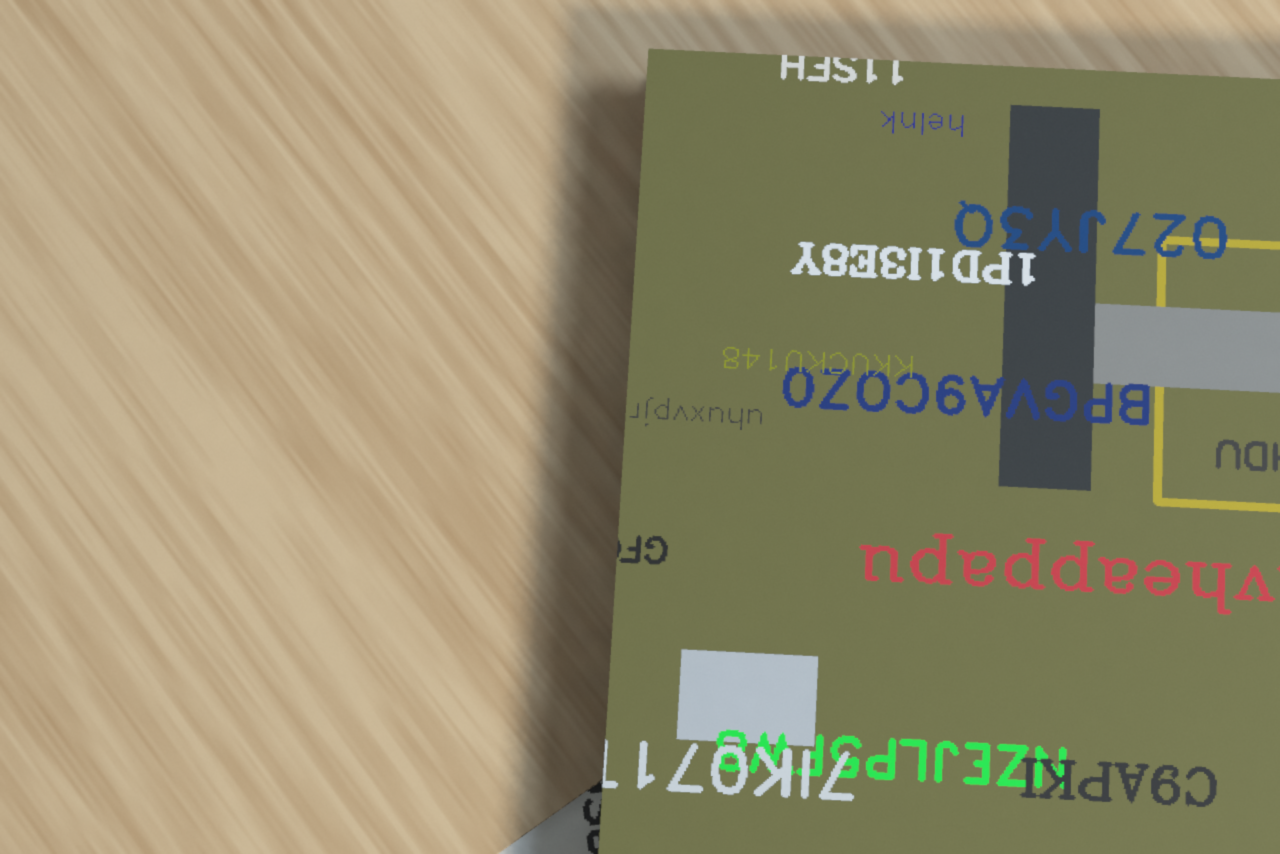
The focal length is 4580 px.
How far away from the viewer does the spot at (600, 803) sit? 74.9 cm
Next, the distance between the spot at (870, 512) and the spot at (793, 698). 3.4 cm
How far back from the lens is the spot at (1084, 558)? 74.9 cm
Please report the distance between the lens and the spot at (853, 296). 76.6 cm
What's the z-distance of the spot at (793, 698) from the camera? 74.1 cm
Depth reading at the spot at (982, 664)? 74.3 cm
